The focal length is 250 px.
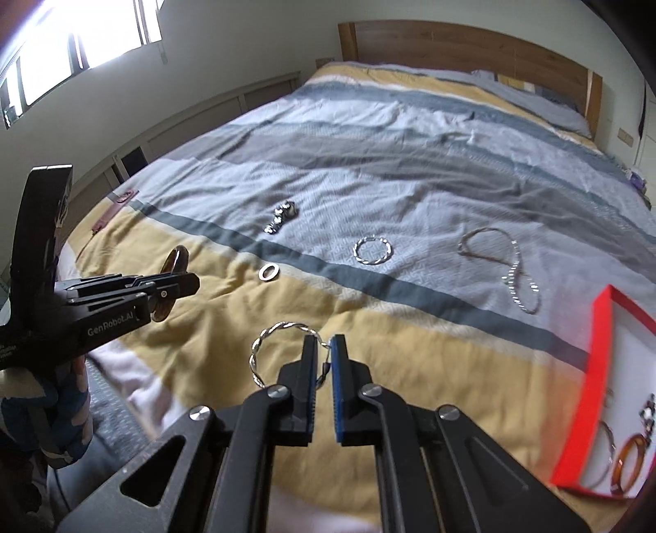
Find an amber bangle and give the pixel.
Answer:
(632, 463)

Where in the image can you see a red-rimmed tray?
[591, 369]

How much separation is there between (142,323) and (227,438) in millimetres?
93

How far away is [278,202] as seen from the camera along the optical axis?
1.106 feet

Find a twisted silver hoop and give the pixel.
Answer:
[263,349]

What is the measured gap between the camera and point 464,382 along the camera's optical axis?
15.5cm

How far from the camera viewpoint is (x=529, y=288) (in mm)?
197

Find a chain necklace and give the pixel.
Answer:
(513, 263)

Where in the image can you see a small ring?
(269, 272)

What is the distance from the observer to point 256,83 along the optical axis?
135.9cm

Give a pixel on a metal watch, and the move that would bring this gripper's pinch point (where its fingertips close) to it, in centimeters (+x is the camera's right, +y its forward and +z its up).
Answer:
(283, 215), offset (-5.4, 18.4, 11.3)

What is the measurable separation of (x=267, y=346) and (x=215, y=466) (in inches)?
5.65

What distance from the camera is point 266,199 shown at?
1.116 feet

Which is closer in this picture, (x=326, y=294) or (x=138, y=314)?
(x=138, y=314)

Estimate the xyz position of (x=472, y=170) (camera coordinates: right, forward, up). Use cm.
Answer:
(25.3, 35.0, 18.0)

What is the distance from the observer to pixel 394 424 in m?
0.061

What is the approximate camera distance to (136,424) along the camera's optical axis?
5.95 inches

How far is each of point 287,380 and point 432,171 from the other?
1.250 feet

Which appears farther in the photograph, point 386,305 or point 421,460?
point 386,305

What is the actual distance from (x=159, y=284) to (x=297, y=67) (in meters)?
2.247

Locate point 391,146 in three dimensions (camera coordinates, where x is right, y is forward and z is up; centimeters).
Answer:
(12.8, 42.3, 24.6)

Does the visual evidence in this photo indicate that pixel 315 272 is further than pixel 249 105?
No

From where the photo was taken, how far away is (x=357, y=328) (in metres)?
0.200
